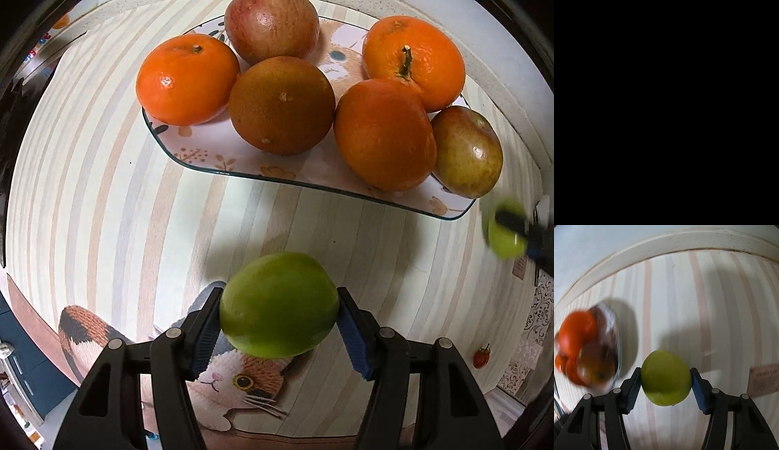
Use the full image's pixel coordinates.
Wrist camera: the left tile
farther of the green apple near (279, 304) and pixel (144, 195) ... pixel (144, 195)
distance camera to the plate near (222, 157) ... 11.0 cm
pixel (309, 217) depth (from camera) ... 13.4 cm
line length the green apple near (279, 304) to the plate near (222, 157) ... 8.2 cm
depth at pixel (282, 237) ... 13.4 cm
pixel (455, 180) depth value ... 9.6 cm
